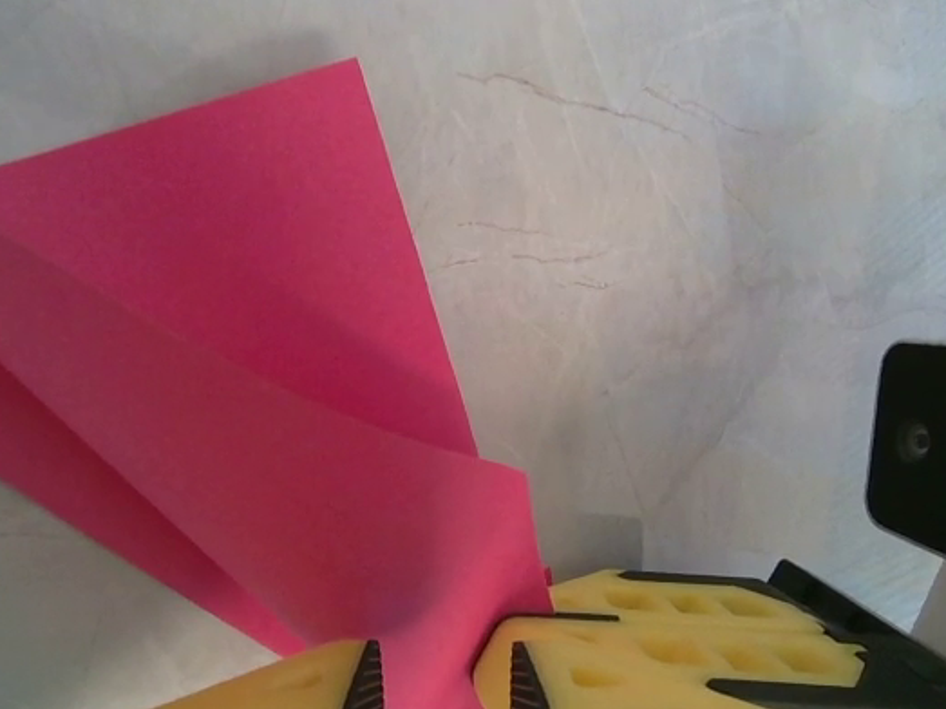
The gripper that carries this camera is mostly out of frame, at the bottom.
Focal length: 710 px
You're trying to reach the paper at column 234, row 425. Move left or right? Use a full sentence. Relative to the gripper, the paper at column 234, row 425 is on the left.
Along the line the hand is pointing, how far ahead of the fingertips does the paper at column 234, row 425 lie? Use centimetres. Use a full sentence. Along the tool axis, the paper at column 234, row 425 sits beyond the tool tip by 1.6 centimetres.
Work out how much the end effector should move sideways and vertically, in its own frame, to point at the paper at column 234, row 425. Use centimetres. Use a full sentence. Aligning the claw with the paper at column 234, row 425 in gripper coordinates takes 2.8 centimetres left and 2.9 centimetres up.
